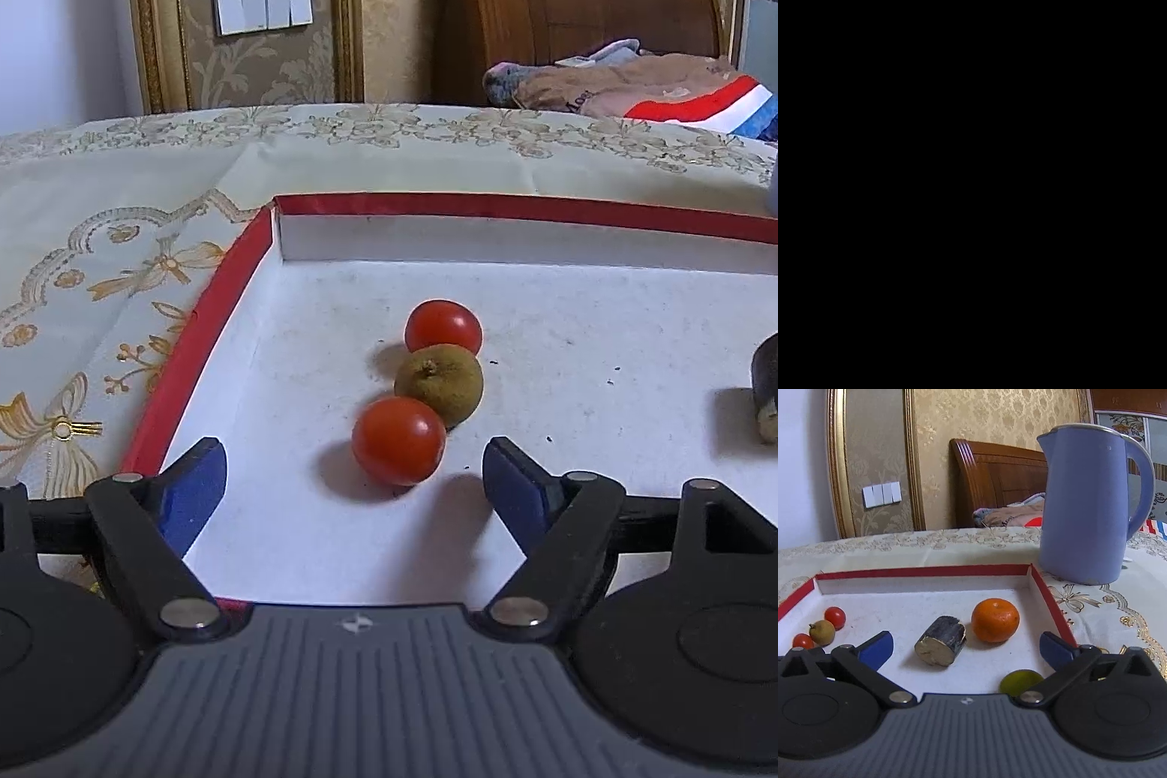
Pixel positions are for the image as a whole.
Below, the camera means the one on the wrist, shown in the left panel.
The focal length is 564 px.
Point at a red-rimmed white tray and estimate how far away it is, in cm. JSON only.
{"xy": [242, 295], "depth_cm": 22.3}
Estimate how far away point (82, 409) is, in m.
0.190
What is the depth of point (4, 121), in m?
0.703
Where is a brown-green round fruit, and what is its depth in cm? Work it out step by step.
Position in the image: (440, 380)
Opposite edges: (407, 355), (478, 402)
Apparent size = √((478 - 407)² + (402 - 355)²) = 85 px
Real size ≈ 2.8 cm
Distance from the camera = focal length · real size / apparent size = 564 · 2.8 / 85 = 18.6 cm
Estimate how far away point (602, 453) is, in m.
0.173
